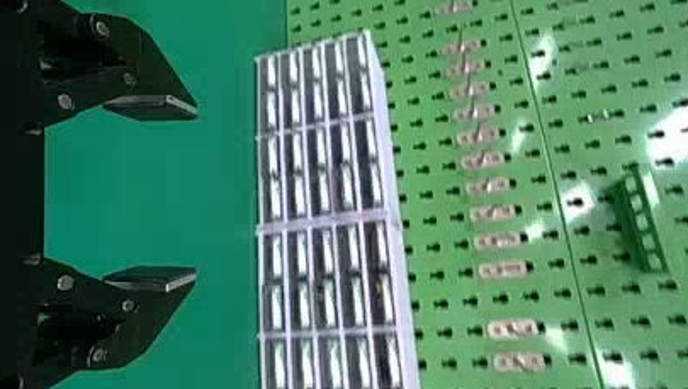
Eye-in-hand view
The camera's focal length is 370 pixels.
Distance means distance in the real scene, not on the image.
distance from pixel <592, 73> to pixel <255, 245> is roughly 26.6 inches
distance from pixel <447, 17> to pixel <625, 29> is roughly 13.0 inches
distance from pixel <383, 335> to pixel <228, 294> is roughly 8.8 inches
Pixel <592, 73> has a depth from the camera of 26.0 inches.
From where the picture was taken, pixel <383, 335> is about 20.2 inches away.
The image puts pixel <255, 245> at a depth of 23.4 inches.
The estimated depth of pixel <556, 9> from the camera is 27.9 inches.
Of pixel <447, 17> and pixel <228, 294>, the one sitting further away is pixel <447, 17>.
